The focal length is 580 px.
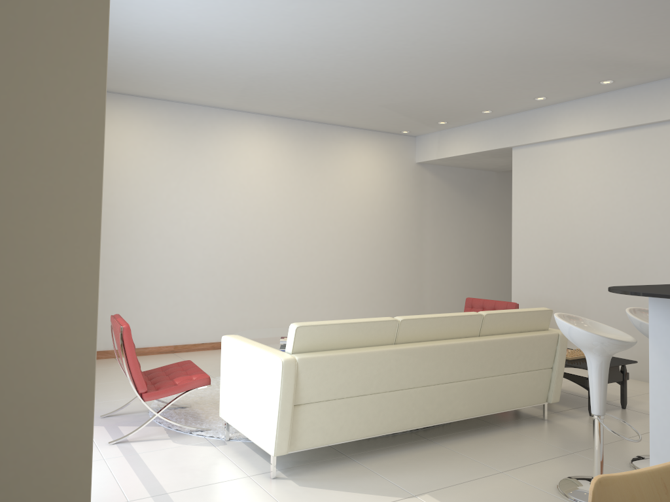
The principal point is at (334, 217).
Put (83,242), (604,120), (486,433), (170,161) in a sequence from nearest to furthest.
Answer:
(83,242)
(486,433)
(604,120)
(170,161)

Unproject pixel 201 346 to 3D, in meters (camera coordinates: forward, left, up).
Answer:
(7.47, 1.72, -1.67)

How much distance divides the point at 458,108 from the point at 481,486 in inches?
201

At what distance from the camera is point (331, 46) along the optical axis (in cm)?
523

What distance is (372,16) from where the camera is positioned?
4527 mm

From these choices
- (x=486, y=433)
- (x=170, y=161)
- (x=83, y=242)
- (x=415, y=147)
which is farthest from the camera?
(x=415, y=147)

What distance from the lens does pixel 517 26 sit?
4.69 metres

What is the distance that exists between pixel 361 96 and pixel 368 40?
1.92m

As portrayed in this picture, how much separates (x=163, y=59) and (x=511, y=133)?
4568mm

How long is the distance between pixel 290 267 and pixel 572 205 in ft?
12.4

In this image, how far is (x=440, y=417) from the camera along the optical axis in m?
4.08

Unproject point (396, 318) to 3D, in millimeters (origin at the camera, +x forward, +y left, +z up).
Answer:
(3884, -415, -683)

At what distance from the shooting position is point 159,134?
7.28 metres

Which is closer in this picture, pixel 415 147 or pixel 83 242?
pixel 83 242

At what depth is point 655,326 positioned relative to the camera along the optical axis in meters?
3.00

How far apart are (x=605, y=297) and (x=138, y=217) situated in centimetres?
560

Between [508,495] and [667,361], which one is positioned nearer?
[667,361]

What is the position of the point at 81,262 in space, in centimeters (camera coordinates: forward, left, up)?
(138, 60, -11)

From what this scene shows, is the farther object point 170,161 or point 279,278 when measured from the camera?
point 279,278

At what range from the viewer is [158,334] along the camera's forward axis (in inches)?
283

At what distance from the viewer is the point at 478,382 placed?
422cm

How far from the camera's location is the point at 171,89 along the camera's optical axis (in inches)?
270

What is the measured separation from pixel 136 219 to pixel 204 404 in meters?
2.96
